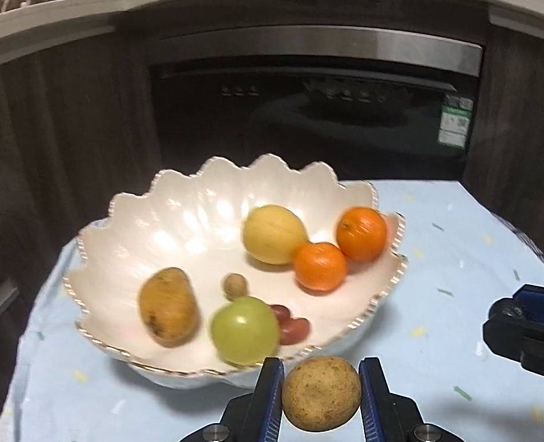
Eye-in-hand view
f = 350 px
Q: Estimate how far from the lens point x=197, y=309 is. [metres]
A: Estimated at 0.287 m.
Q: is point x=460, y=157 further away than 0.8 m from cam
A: no
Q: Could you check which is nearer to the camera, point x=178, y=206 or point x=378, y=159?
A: Point x=178, y=206 is closer.
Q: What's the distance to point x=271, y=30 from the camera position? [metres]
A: Depth: 0.508 m.
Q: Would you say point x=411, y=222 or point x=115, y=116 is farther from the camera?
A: Point x=115, y=116 is farther.
